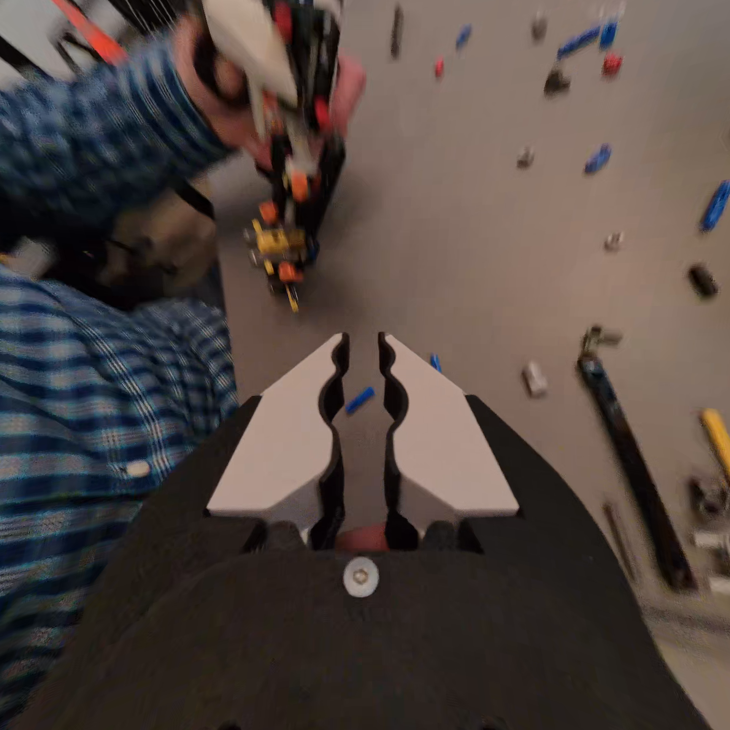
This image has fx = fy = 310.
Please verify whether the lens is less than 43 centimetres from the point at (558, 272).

yes

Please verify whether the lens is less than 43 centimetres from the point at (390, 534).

yes

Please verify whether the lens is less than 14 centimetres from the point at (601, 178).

no

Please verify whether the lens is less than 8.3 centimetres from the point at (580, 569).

yes

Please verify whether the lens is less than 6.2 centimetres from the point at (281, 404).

no

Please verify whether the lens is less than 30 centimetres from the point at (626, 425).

yes

